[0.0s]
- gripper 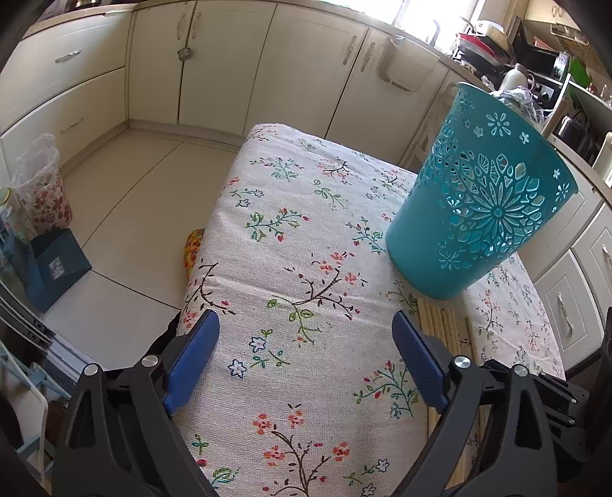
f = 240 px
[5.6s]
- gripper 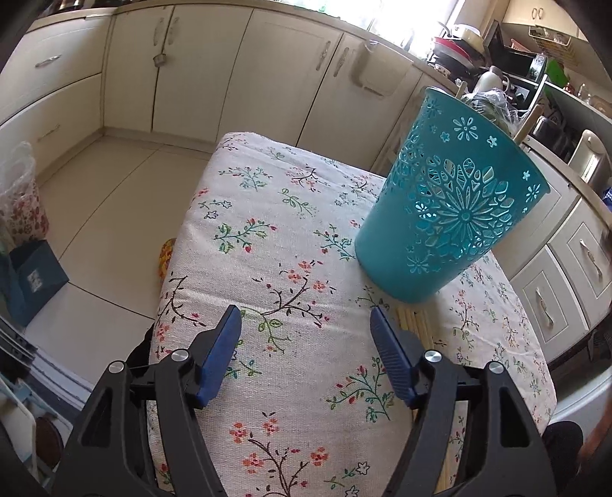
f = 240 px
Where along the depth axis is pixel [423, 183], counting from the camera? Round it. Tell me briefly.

Estimated at 14 centimetres.

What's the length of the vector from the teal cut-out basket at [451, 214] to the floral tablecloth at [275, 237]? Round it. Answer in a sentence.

The distance is about 13 centimetres.

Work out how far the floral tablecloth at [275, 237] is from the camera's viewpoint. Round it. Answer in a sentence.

I'd estimate 19 centimetres.

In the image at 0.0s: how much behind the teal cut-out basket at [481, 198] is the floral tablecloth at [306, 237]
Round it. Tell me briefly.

About 7 centimetres further away.

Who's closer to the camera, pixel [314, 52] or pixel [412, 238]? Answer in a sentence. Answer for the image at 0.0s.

It's pixel [412, 238].

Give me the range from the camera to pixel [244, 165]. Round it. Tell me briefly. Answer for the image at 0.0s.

Depth: 22 centimetres.

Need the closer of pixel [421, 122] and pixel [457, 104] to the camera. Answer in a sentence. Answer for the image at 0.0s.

That's pixel [457, 104].

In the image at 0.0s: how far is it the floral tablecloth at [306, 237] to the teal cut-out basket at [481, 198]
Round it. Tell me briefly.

Looks like 13 centimetres.

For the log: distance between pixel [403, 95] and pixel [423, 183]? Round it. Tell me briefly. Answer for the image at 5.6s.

Roughly 94 centimetres in a straight line.

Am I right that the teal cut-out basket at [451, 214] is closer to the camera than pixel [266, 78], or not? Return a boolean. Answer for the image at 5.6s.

True

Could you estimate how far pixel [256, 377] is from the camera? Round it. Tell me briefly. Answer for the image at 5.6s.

Roughly 11 centimetres.

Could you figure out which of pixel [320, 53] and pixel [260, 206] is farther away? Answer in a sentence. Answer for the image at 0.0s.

Pixel [320, 53] lies farther out.

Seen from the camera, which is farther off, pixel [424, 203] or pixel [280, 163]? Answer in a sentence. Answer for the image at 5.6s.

Pixel [280, 163] sits farther back.

